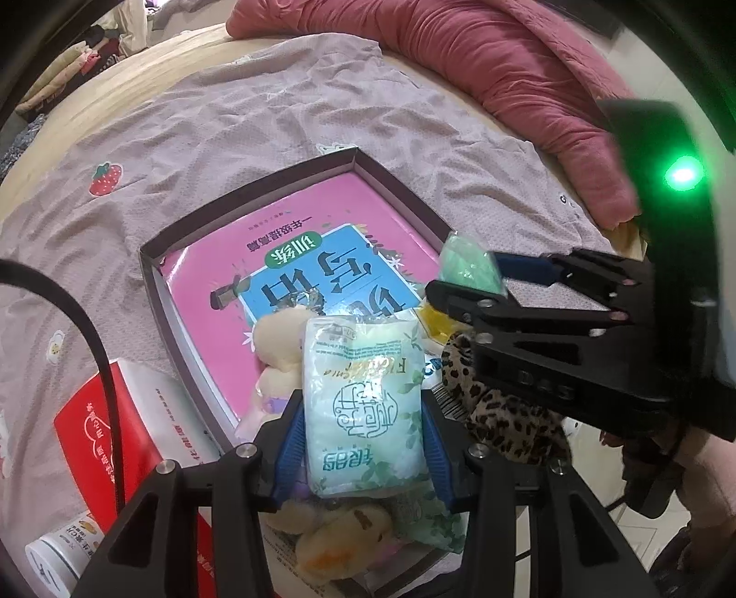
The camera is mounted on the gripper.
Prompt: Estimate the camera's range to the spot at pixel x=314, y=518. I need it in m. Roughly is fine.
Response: Approx. 0.10 m

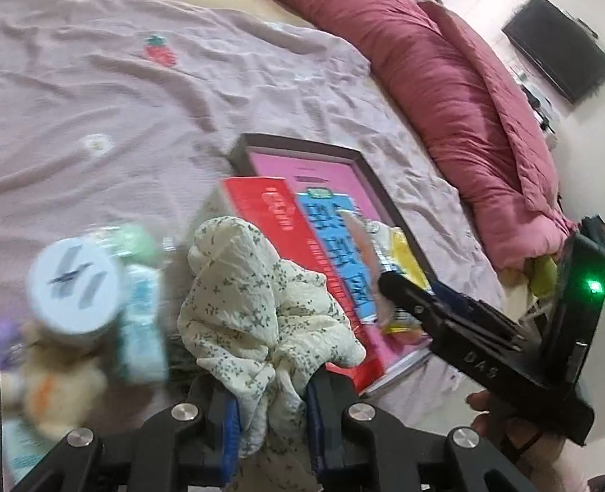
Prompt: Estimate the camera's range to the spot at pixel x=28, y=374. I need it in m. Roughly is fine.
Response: Approx. 0.13 m

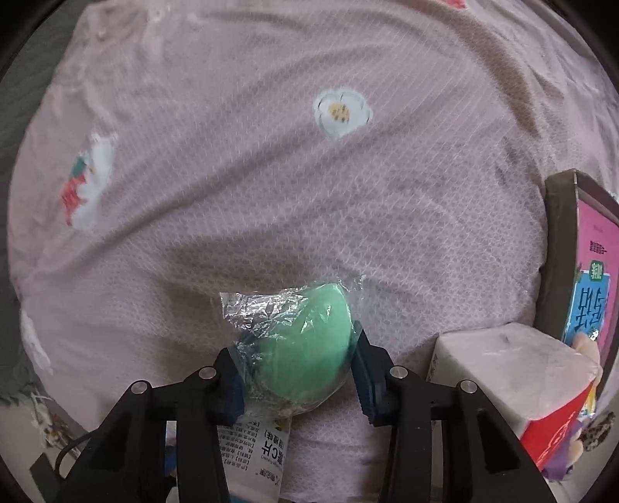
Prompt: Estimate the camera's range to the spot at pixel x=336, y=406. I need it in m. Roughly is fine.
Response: Approx. 0.14 m

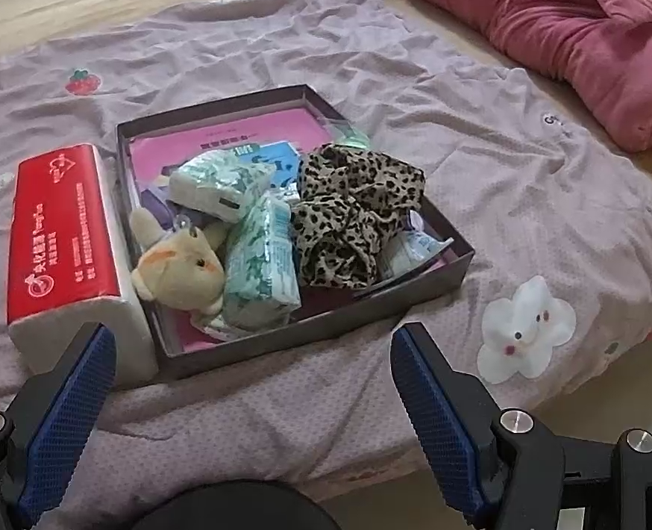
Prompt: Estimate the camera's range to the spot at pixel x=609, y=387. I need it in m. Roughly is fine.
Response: Approx. 0.77 m

